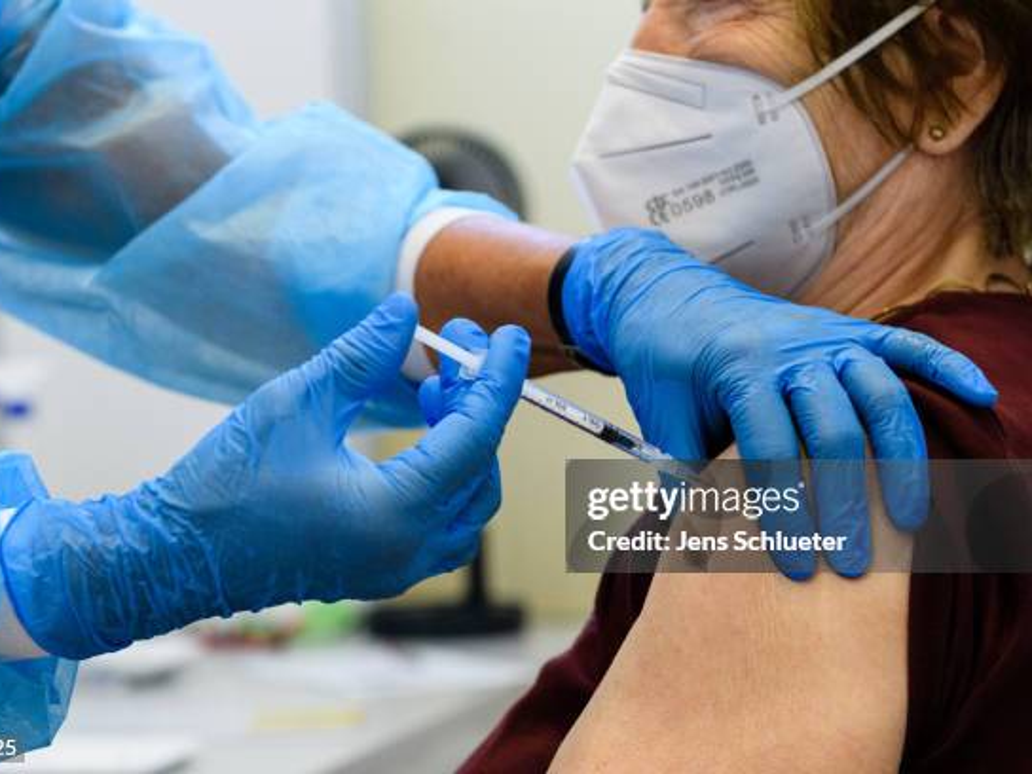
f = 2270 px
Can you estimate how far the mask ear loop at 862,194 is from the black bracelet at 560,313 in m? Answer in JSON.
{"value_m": 0.150}
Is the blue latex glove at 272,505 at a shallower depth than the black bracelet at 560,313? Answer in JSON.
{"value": true}
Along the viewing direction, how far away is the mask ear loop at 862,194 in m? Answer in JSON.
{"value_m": 0.868}
